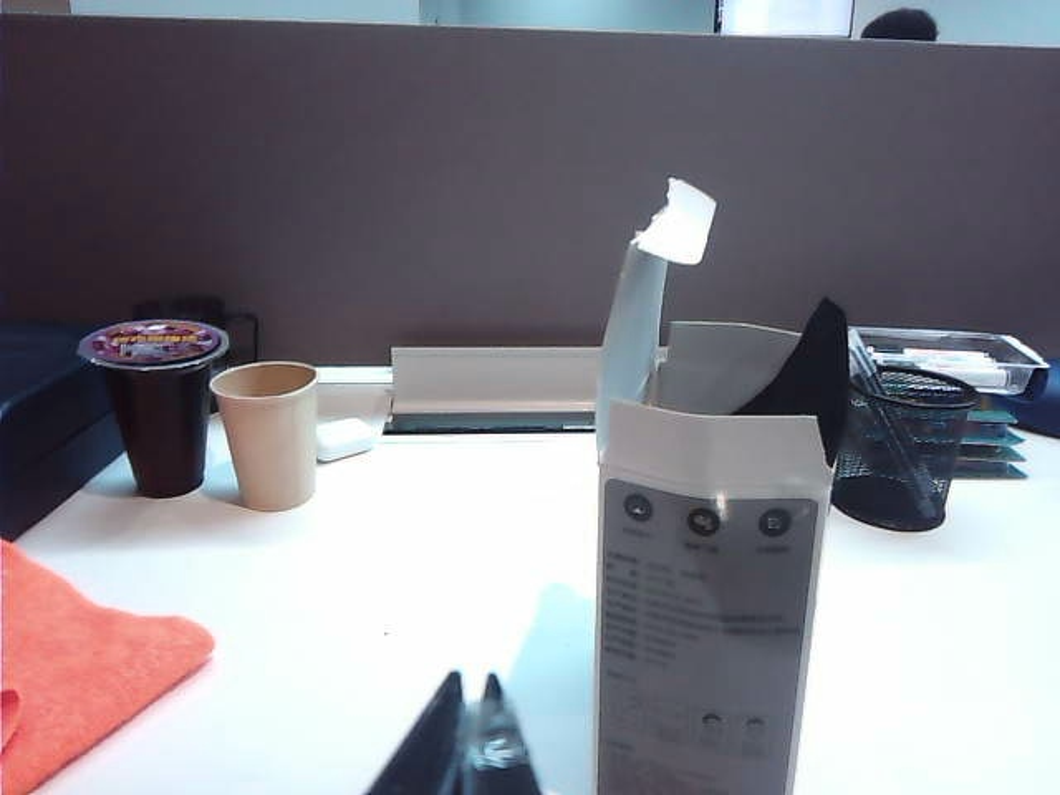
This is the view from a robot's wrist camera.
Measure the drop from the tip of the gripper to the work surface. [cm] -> 21.2
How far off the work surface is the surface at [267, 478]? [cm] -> 2.8
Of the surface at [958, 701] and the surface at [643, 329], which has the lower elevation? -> surface at [958, 701]
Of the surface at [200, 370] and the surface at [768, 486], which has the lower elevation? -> surface at [200, 370]
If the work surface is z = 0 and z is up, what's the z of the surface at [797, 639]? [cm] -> 10.4
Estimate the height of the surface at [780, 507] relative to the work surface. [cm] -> 15.8
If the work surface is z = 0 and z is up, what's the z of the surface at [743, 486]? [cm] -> 16.6
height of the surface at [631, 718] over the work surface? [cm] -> 5.5
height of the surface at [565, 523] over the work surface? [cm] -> 0.0
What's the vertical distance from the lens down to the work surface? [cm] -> 28.2
